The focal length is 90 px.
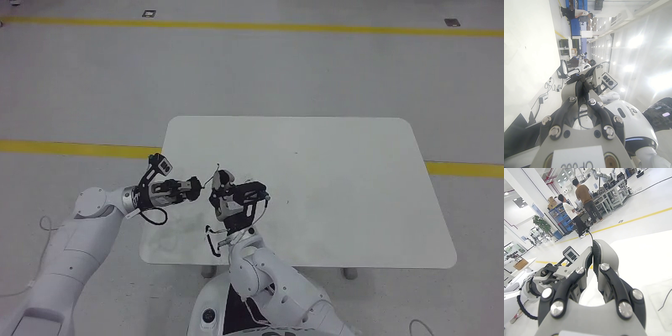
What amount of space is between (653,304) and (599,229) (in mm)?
2887

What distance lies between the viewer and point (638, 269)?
1.217 feet

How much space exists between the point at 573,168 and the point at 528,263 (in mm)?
4404

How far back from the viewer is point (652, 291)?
11.36 inches

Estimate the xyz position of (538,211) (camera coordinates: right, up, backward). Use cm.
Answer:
(-255.6, 214.8, -464.7)

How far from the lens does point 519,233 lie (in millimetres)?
5882

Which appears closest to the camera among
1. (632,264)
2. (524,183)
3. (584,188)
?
(632,264)

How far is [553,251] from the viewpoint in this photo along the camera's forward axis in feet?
13.46

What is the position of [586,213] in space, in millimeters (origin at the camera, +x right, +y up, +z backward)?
(-37, 1683, -3813)

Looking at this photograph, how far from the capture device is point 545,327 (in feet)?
0.18

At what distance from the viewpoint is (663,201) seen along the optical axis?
190.8 centimetres

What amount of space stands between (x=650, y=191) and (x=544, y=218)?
502.1cm

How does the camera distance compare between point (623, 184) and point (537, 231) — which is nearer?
point (623, 184)

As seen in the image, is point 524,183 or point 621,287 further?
point 524,183

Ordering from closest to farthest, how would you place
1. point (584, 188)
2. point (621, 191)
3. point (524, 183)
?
point (584, 188) → point (621, 191) → point (524, 183)

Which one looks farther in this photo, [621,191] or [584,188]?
[621,191]

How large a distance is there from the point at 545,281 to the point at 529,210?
7.42 meters

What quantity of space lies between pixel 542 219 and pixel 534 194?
1.33 metres

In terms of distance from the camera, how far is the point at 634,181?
4.53 meters

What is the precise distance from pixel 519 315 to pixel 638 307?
8.577 feet

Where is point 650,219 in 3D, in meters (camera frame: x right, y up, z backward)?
(1.294, 0.678, -1.724)

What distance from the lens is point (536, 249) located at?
5.83 meters

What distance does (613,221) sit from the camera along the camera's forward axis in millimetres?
2768
